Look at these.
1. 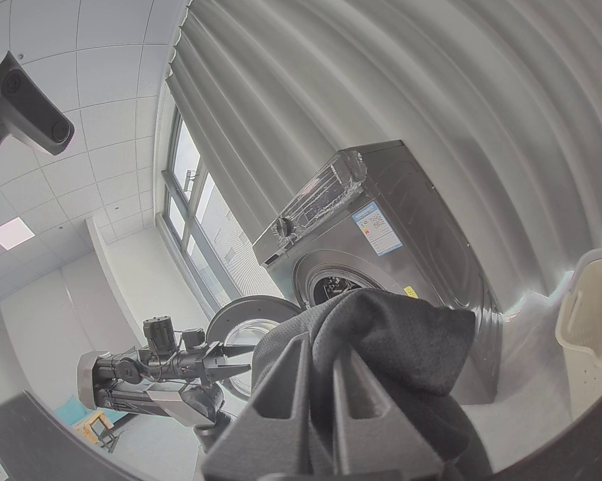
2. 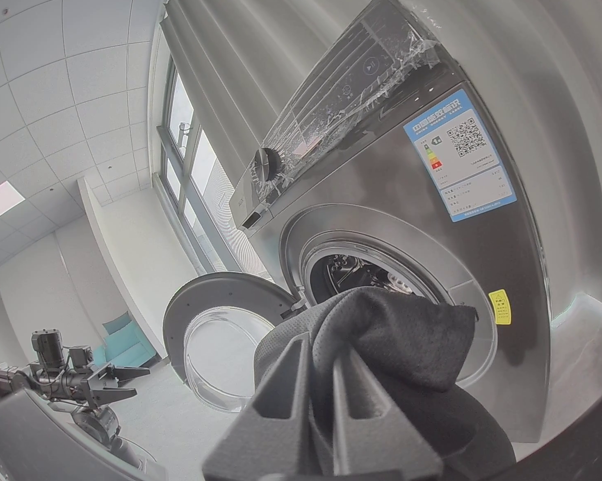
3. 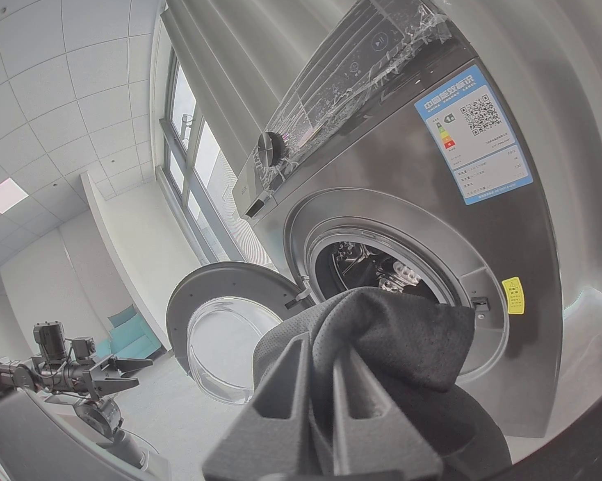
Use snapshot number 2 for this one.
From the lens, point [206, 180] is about 236.3 cm away.
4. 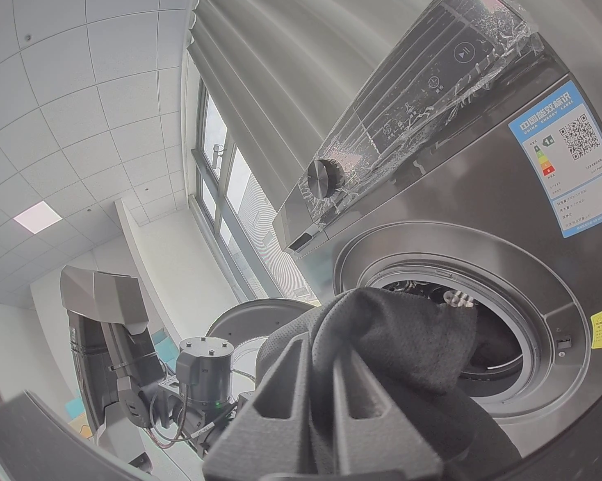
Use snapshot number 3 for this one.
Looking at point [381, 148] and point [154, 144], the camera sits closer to point [381, 148].
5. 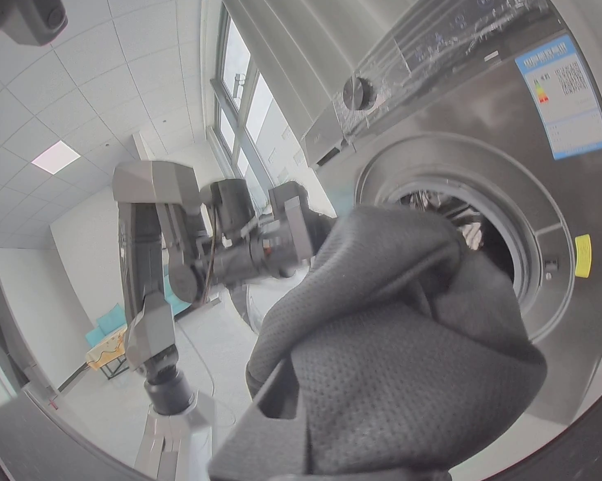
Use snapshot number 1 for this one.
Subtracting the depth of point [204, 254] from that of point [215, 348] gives -252.9 cm.
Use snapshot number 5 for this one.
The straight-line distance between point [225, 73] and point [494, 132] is 311.3 cm.
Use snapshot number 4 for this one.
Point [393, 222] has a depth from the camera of 24.9 cm.
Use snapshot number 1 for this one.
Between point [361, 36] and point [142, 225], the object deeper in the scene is point [142, 225].
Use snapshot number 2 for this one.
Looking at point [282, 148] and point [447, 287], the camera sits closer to point [447, 287].
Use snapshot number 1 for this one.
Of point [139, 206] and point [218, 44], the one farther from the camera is point [139, 206].
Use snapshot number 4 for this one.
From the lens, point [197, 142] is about 270.2 cm away.
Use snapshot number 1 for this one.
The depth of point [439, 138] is 61.1 cm.
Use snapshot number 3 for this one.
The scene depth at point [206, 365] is 52.3 cm.
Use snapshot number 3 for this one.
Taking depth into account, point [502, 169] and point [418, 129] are 8.4 cm apart.
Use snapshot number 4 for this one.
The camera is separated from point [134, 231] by 300.1 cm.
